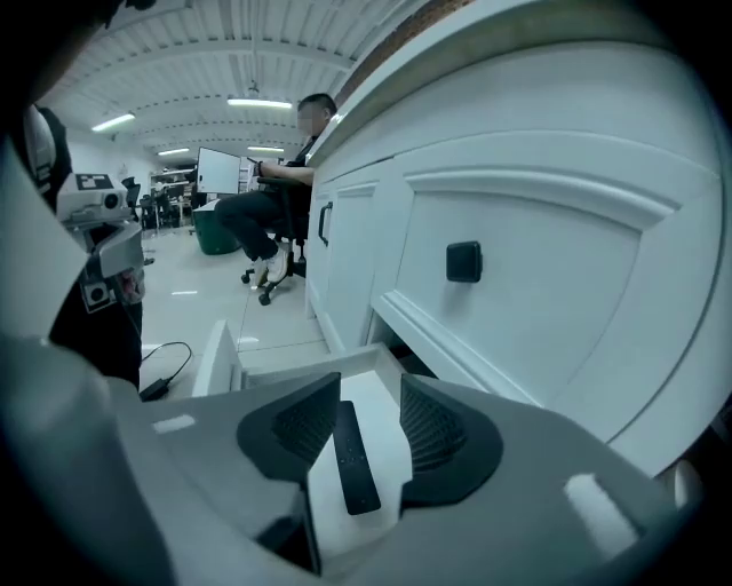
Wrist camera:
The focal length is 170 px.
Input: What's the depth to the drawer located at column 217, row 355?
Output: 142 mm
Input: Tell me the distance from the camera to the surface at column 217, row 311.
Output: 836 mm
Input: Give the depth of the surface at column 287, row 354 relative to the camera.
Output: 689 mm
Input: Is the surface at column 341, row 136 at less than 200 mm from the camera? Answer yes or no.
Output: No
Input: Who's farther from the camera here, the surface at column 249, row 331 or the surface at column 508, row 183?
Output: The surface at column 249, row 331
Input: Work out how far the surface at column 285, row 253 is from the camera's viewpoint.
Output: 1096 mm
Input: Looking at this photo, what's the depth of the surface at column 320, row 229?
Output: 507 mm
